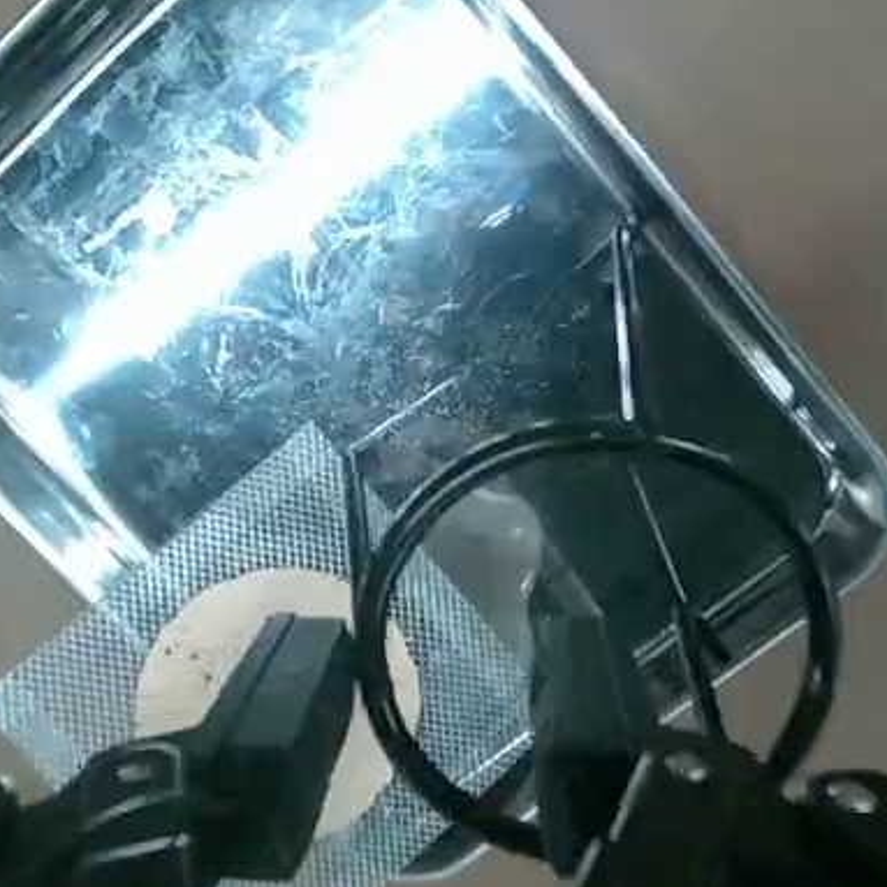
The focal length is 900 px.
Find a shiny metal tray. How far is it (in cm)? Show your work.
Pixel: (279, 177)
Edge pixels: (73, 583), (621, 130)
Size in pixels = sqrt((621 - 73)^2 + (583 - 130)^2) = 711 px
Physical size ≈ 20.6 cm
Depth = focal length * physical size / size in pixels = 900 * 20.6 / 711 = 26.1 cm
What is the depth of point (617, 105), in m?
0.249
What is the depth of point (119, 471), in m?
0.274
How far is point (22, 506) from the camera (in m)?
0.264
